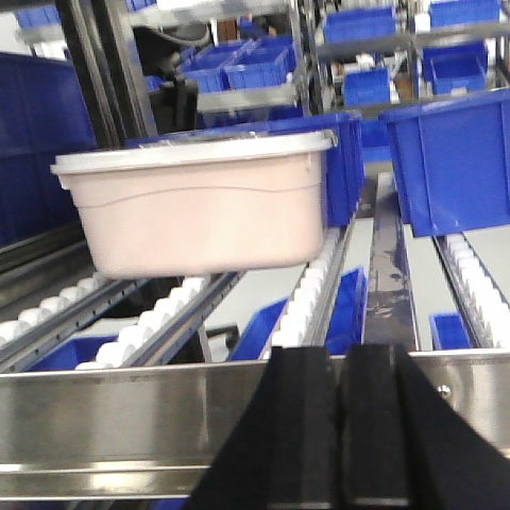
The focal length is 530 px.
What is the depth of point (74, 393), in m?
0.346
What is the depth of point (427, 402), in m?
0.090
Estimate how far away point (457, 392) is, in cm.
32.0
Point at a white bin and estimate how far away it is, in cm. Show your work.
Location: (203, 207)
Endpoints: (81, 218), (321, 197)
Apparent span = sqrt((321 - 81)^2 + (218 - 197)^2) = 241 px
True span ≈ 26.5 cm
Depth = focal length * true span / apparent span = 530 * 26.5 / 241 = 58.3 cm
